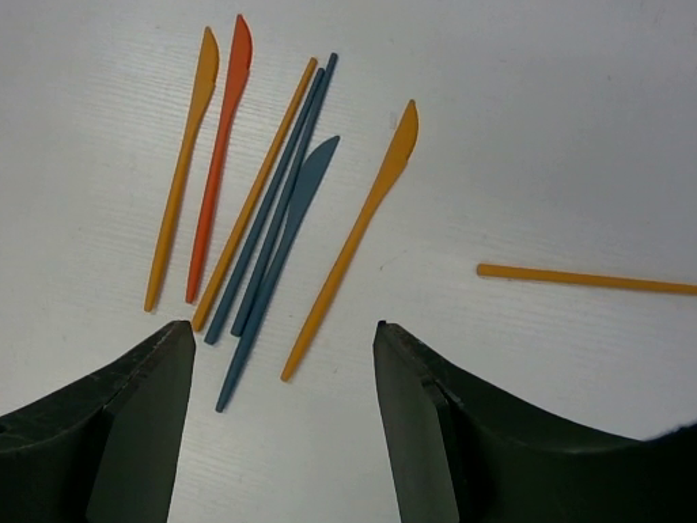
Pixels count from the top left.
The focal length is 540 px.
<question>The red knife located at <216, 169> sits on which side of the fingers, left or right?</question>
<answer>left</answer>
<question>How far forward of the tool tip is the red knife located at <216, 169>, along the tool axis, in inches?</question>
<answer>7.3</answer>
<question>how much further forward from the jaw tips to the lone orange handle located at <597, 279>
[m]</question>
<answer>0.109</answer>
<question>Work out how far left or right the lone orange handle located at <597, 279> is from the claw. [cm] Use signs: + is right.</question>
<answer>+18.0</answer>
